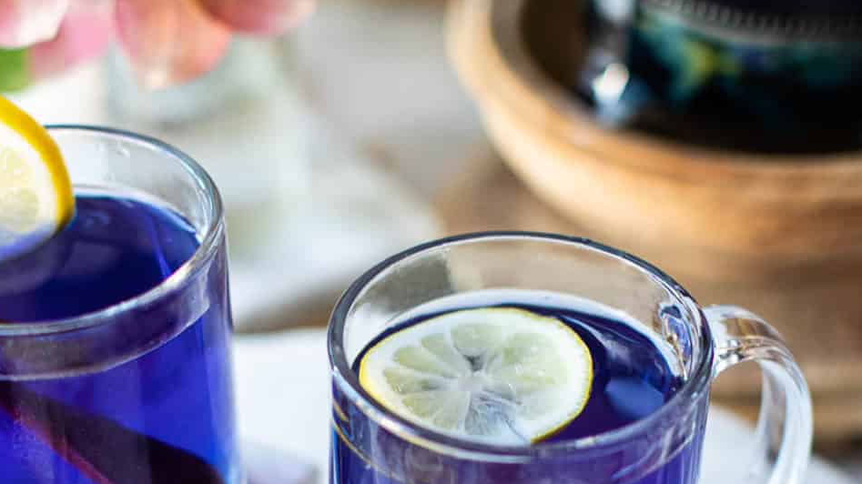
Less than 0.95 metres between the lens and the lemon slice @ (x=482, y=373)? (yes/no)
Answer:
yes
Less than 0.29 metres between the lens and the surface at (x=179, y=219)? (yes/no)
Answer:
no
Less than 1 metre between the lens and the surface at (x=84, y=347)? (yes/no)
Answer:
yes
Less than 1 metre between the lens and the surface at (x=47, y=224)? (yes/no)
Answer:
yes
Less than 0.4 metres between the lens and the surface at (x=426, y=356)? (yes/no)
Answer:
no
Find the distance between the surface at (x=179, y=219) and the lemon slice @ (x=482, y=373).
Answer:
~9.0 centimetres
